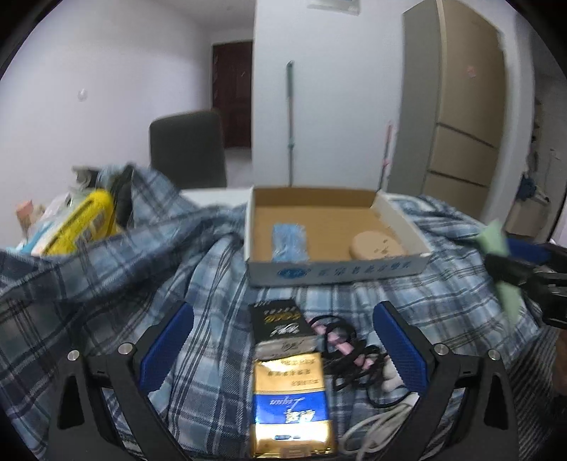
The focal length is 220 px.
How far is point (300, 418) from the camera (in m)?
0.113
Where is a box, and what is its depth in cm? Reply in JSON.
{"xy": [333, 273], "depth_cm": 23.5}
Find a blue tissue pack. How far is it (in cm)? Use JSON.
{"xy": [289, 241], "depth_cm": 26.1}
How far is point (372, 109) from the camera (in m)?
1.125
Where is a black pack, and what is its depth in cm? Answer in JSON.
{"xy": [278, 321], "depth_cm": 16.8}
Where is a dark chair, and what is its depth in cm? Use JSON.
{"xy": [188, 149], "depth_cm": 86.5}
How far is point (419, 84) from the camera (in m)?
0.787
